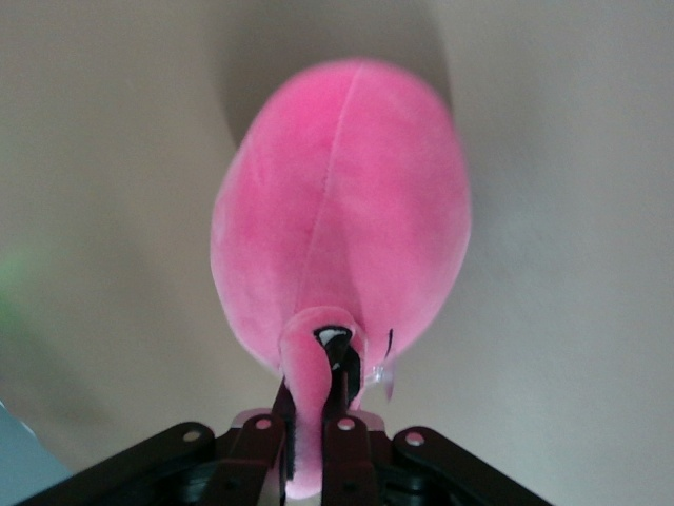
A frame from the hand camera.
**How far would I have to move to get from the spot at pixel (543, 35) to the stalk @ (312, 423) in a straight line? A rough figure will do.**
The straight-line distance between the spot at pixel (543, 35) and the stalk @ (312, 423) is 22 cm.

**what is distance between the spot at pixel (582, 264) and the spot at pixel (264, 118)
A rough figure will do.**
A string stretched from the spot at pixel (582, 264) to the spot at pixel (264, 118) would measure 23 cm.

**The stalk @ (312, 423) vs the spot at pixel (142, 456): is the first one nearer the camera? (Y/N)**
N.

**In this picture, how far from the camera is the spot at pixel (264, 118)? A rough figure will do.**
The distance from the camera to the spot at pixel (264, 118) is 20 cm.

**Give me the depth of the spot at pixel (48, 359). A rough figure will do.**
The spot at pixel (48, 359) sits 56 cm from the camera.

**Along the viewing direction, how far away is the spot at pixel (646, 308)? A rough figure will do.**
Along the camera's viewing axis, the spot at pixel (646, 308) is 29 cm out.

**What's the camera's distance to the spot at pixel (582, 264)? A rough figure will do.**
Relative to the camera, the spot at pixel (582, 264) sits at a depth of 28 cm.

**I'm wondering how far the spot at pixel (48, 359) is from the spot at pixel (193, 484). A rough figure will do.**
The real-world distance between the spot at pixel (193, 484) and the spot at pixel (48, 359) is approximately 59 cm.

